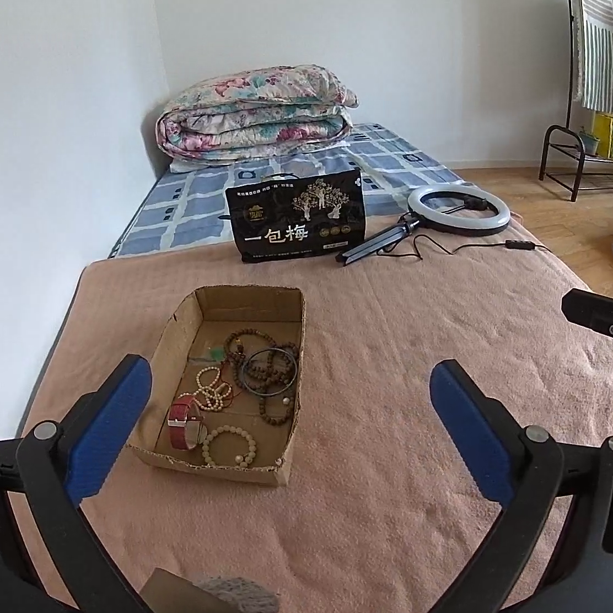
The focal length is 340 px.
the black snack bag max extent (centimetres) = 24
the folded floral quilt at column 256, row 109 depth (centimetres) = 113
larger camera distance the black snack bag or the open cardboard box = black snack bag
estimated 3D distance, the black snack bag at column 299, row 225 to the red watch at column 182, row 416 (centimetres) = 39
